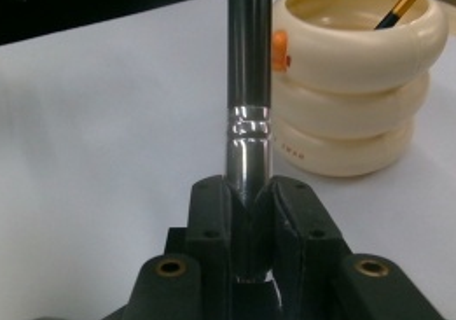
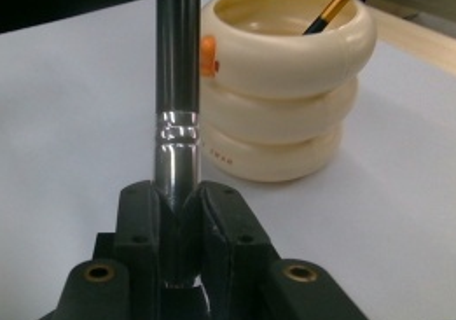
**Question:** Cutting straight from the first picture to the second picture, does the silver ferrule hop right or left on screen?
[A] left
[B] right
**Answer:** [A]

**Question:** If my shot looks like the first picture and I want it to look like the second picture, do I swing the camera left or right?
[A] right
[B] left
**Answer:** [A]

